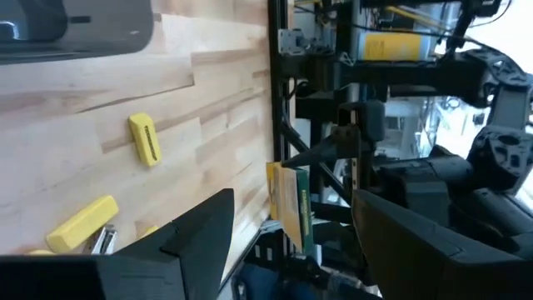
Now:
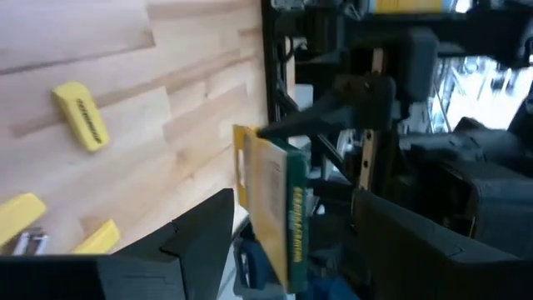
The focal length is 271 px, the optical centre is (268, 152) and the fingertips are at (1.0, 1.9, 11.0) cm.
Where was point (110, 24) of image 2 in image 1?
[167, 69]
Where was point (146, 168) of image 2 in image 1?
[182, 184]
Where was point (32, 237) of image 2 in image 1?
[107, 232]
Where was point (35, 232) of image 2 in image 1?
[109, 228]
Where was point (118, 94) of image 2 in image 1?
[167, 123]
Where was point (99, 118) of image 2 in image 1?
[156, 141]
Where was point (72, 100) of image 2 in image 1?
[142, 126]
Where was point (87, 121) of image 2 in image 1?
[149, 142]
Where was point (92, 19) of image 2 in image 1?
[157, 66]
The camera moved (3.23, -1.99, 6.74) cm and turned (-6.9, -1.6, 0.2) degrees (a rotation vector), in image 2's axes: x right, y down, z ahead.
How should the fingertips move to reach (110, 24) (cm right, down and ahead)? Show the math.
Same point in image 1: (167, 69)
Lens distortion: small
With the camera's turn undone = (167, 69) rotated by (6.9, 1.6, -0.2) degrees = (171, 33)
Disparity in x = 171 - 110 = 61 px
Pixels from centre = 171 - 268 = -97 px
Depth = (focal length · move right - pixels from centre · move ahead) / disparity = (271 · 3.23 - (-97) · 6.74) / 61 = (875.33 - (-653.78)) / 61 = 1529.11 / 61 = 25.1 cm
Right of the camera ≈ -14.9 cm
Down from the camera ≈ -12.0 cm
From the fingertips = (right, down, depth) - fingertips = (-14.9, -12.0, 25.1) - (1.0, 1.9, 11.0) = (-15.9, -13.9, 14.1) cm
Is that point where the fingertips would close? no
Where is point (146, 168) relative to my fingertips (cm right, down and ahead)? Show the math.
Same point in image 1: (182, 184)
Lens distortion: small
With the camera's turn undone = (182, 184) rotated by (6.9, 1.6, -0.2) degrees = (191, 151)
Disparity in x = 191 - 146 = 45 px
Pixels from centre = 191 - 268 = -77 px
Depth = (focal length · move right - pixels from centre · move ahead) / disparity = (271 · 3.23 - (-77) · 6.74) / 45 = (875.33 - (-518.98)) / 45 = 1394.31 / 45 = 31.0 cm
Right of the camera ≈ -14.1 cm
Down from the camera ≈ 1.9 cm
From the fingertips = (right, down, depth) - fingertips = (-14.1, 1.9, 31.0) - (1.0, 1.9, 11.0) = (-15.1, 0.0, 20.0) cm
Is that point where the fingertips would close? no
